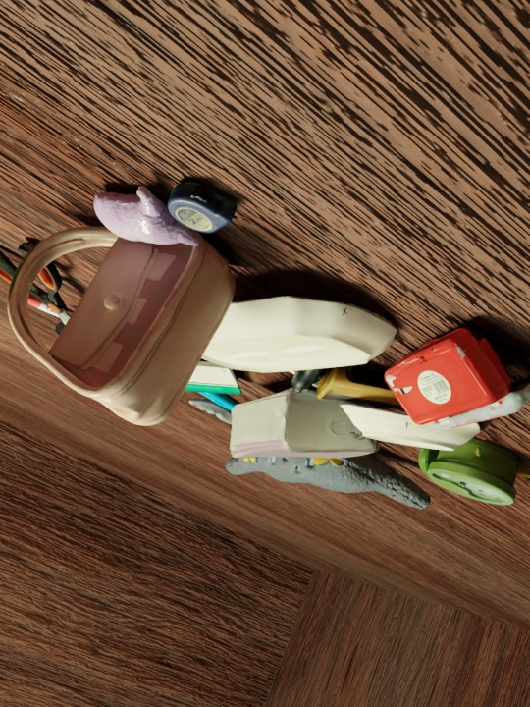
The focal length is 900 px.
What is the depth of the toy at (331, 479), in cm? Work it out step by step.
Endpoints: (227, 460), (428, 496)
True size ≈ 32.7 cm
Apparent size = √((428 − 227)² + (496 − 460)²) = 204 px
Depth = focal length × true size / apparent size = 900 × 32.7 / 204 = 144.3 cm
